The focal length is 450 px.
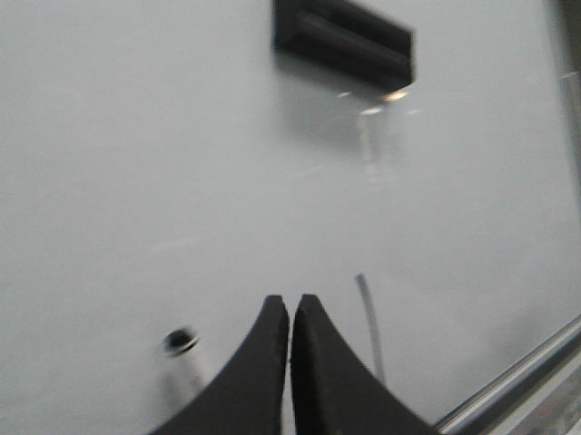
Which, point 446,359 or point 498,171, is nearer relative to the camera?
point 446,359

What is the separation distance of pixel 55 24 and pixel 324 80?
18.0cm

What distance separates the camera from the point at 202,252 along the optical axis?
257mm

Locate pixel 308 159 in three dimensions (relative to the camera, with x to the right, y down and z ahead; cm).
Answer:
(1.2, -2.8, 31.8)

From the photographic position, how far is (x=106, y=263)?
0.733ft

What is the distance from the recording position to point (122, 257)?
228mm

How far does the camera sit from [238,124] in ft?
0.92

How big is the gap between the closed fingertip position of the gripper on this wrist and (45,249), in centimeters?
14.5

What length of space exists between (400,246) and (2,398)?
0.29 metres

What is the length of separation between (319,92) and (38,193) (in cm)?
19.9

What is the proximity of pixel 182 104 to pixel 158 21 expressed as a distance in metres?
0.05

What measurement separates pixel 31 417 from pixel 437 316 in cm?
32.4

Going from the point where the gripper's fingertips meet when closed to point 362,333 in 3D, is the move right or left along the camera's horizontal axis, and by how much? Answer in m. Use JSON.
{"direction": "right", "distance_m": 0.054}

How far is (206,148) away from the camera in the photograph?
265 millimetres

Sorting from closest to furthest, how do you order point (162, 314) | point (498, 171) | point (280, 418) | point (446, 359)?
point (280, 418) < point (162, 314) < point (446, 359) < point (498, 171)

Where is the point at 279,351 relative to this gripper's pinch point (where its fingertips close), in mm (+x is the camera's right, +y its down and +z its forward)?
(-2, -4, -31)

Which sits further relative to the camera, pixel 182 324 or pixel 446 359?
pixel 446 359

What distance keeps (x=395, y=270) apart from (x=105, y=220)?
0.24 m

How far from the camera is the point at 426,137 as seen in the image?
42.7cm

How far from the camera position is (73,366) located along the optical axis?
212mm

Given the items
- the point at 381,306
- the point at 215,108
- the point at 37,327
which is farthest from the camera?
the point at 381,306

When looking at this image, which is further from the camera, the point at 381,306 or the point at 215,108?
the point at 381,306

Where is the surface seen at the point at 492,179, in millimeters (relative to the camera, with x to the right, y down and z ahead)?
(233, -22, 520)

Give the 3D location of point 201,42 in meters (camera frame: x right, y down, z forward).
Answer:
(-0.055, -0.096, 0.275)

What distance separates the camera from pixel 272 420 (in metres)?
0.06

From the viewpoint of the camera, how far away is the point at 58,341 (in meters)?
0.21

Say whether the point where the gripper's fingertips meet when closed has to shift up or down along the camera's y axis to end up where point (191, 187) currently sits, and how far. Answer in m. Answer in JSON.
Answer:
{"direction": "up", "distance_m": 0.040}
